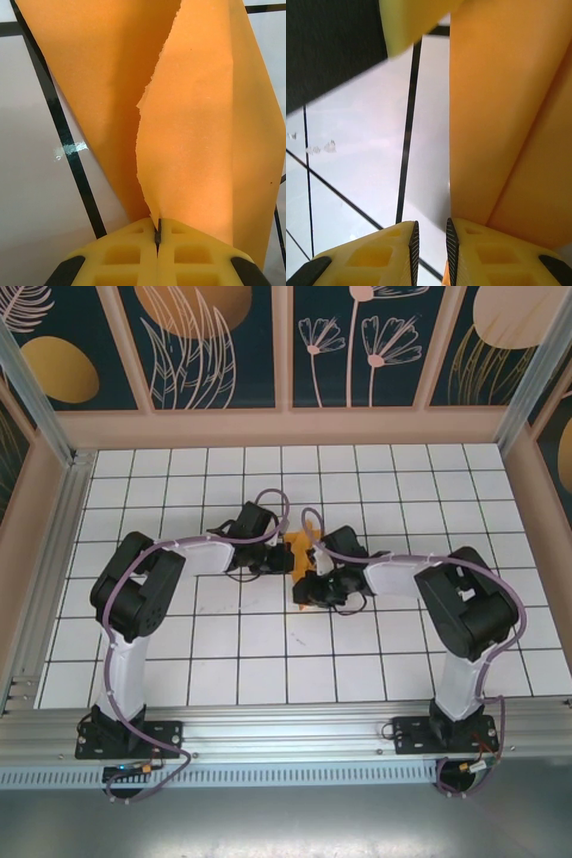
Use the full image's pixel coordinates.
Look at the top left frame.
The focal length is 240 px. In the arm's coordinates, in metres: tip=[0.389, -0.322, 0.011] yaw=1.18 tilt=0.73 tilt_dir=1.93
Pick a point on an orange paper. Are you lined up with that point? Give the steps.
Orange paper: at (203, 119)
Spot straight below the gripper: (153, 227)
Offset right in the image ≈ 0.017 m
Offset up in the image ≈ 0.045 m
Image right, in the arm's axes = (cos(yaw), sin(yaw)) = (cos(1.18), sin(1.18)) = (0.381, 0.925)
Image up, in the arm's axes = (-sin(yaw), cos(yaw)) = (-0.925, 0.381)
Move = offset right * image right + offset up * image up = 0.017 * (0.381, 0.925) + 0.045 * (-0.925, 0.381) = (-0.035, 0.033) m
Target = tip + move = (0.389, -0.322) + (-0.035, 0.033) = (0.354, -0.289) m
Distance to move = sqrt((-0.035)^2 + 0.033^2) = 0.048 m
Lined up (within 0.02 m)? 0.048 >= 0.02, so no
